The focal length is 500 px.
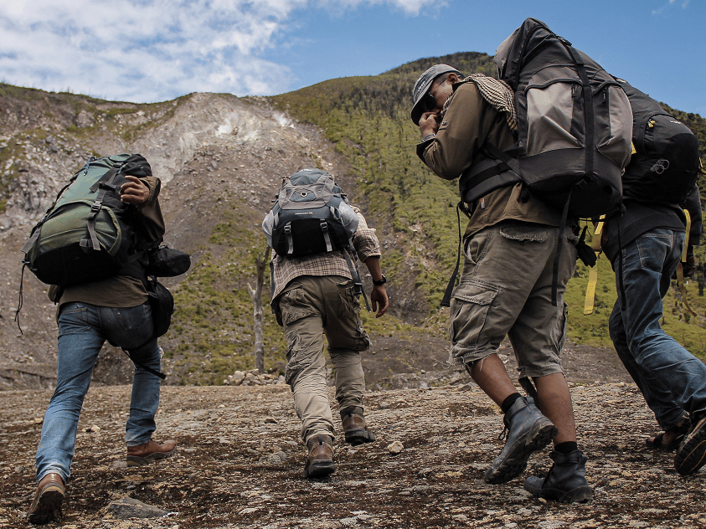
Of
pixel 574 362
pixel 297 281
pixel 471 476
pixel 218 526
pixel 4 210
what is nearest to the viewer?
pixel 218 526

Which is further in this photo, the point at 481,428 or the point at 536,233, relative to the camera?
the point at 481,428

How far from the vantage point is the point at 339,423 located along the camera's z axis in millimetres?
5241

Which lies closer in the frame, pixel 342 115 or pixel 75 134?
pixel 75 134

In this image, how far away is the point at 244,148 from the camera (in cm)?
4066

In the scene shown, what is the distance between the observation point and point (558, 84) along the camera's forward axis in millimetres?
2436

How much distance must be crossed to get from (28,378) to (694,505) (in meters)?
18.1

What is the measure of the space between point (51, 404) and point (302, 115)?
48.4 metres

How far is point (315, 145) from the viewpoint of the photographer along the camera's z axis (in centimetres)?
4465

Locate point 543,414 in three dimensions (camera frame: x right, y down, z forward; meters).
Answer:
(0.90, 0.71, 2.47)

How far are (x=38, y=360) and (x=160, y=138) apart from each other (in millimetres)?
25747

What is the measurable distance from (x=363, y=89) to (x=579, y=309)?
39808 mm

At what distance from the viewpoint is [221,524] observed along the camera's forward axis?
7.61ft

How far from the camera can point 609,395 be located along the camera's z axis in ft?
18.3

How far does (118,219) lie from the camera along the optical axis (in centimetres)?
289

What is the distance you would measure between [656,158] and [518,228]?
3.88 feet

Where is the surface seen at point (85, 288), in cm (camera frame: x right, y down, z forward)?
(-160, 14, 289)

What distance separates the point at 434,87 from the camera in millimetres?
2955

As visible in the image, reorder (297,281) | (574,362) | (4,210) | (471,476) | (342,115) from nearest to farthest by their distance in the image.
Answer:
(471,476), (297,281), (574,362), (4,210), (342,115)

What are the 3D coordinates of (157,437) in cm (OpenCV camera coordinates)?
(-195, 173, 488)

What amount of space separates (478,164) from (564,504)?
5.41 feet

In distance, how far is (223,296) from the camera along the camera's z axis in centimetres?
2403

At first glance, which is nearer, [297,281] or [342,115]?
[297,281]
